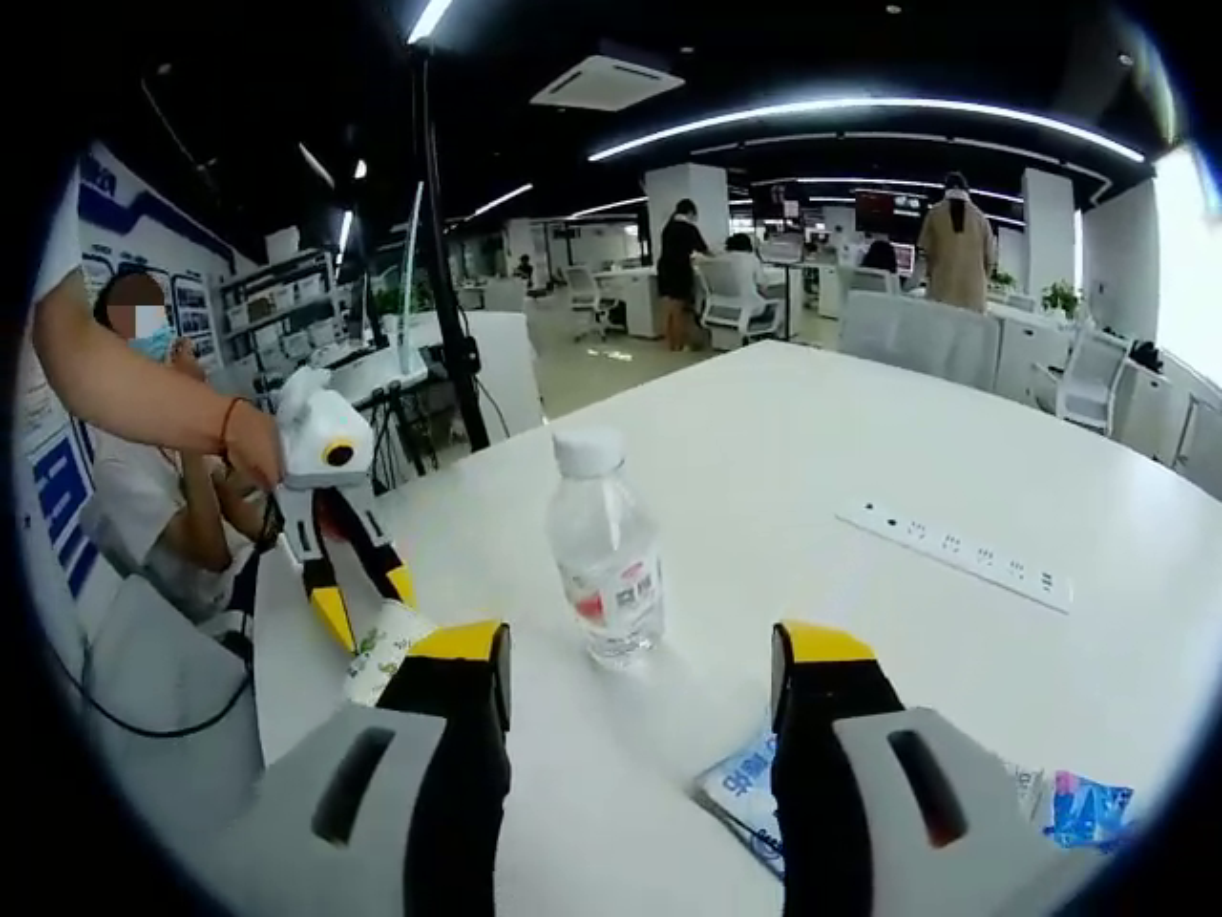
direct distance the bottle seen at (600, 526)–the white power strip seen at (940, 543):
34.6 cm
the bottle seen at (600, 526) measured width:
5.5 cm
the white power strip seen at (940, 543) distance to camera:
30.7 cm
